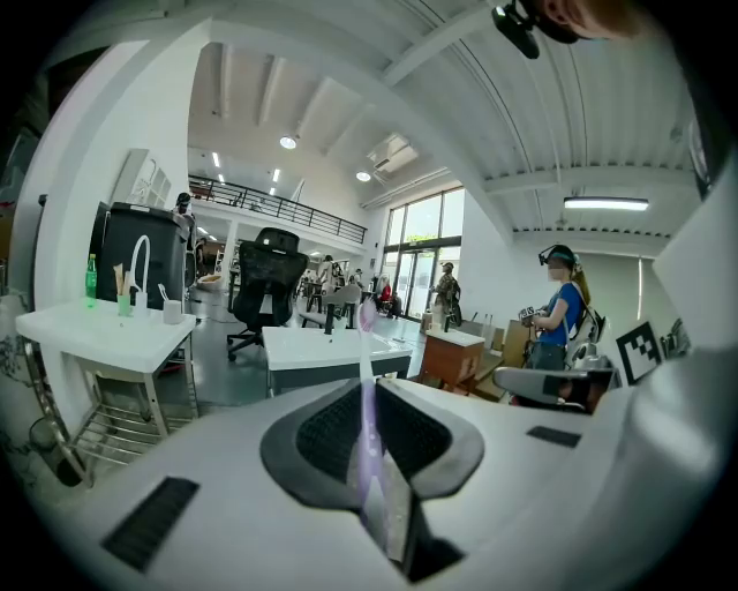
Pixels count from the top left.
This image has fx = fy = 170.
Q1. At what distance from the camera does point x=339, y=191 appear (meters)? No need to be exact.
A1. Approximately 6.3m.

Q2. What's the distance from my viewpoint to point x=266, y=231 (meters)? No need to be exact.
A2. About 1.1m from the camera.

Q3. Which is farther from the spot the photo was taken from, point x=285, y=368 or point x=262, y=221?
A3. Point x=262, y=221 is the more distant one.

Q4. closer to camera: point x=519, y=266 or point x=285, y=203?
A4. Point x=519, y=266 is closest.

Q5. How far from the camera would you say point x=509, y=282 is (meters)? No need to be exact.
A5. It's about 3.2m away.

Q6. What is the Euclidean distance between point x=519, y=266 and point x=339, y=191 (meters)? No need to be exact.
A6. They're about 6.5m apart.

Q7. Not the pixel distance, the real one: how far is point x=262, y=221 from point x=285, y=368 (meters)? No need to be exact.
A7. ~6.0m

